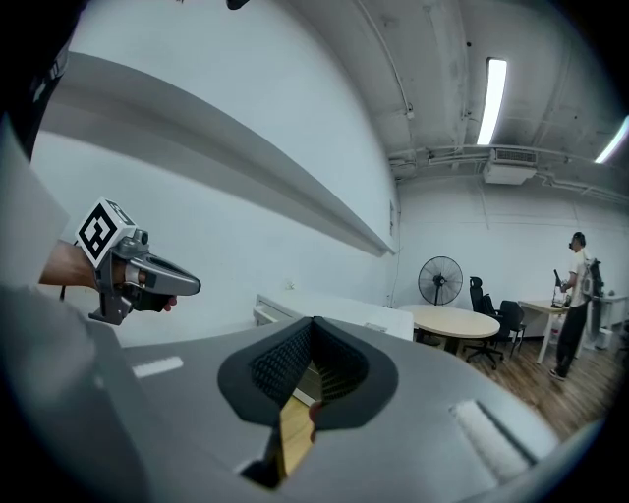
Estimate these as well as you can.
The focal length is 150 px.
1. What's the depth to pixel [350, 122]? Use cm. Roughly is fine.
95 centimetres
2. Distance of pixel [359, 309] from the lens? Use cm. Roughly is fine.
41 centimetres
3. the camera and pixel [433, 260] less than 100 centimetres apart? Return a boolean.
False
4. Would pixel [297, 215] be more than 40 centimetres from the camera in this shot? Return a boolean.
True
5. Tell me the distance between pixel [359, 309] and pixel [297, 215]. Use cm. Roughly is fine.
55 centimetres
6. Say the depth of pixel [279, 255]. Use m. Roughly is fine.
0.68 metres
